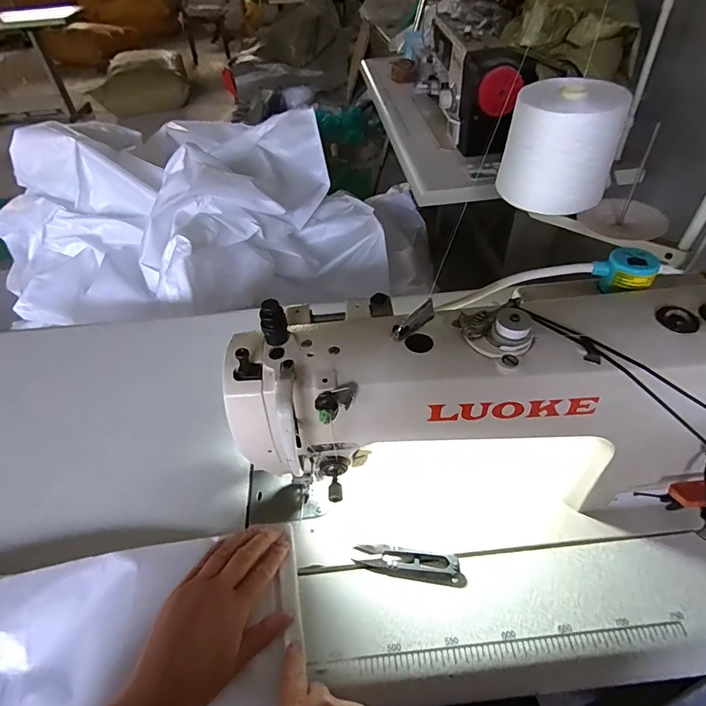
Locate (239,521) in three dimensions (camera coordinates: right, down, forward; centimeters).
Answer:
(-12.1, 18.0, 46.3)

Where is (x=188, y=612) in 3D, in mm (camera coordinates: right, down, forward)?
(-136, 215, 359)

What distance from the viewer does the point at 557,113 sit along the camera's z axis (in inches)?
23.85

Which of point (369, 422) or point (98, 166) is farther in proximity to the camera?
point (98, 166)

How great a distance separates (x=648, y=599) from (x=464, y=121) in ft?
3.52

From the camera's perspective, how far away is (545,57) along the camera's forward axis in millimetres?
954

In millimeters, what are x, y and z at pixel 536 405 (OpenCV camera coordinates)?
(137, 39, 324)

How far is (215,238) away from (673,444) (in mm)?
897

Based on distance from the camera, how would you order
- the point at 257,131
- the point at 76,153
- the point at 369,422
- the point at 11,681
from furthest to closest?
the point at 257,131
the point at 76,153
the point at 11,681
the point at 369,422

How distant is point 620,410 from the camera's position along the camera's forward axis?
0.34m

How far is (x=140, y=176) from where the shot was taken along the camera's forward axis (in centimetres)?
121.0

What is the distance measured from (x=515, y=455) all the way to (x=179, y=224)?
31.09 inches

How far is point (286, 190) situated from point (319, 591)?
3.641 ft

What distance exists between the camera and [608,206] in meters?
0.71

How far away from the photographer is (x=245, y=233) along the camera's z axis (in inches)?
41.22

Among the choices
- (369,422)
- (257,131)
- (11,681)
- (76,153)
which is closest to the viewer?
(369,422)

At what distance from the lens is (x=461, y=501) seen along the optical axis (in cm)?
47.1

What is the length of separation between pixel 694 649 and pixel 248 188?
1.05 metres

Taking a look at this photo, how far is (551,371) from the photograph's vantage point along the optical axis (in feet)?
1.03

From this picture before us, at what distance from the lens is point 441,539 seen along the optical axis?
0.44 metres

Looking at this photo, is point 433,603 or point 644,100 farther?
point 644,100

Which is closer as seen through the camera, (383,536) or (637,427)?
(637,427)

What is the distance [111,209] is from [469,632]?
1.15m
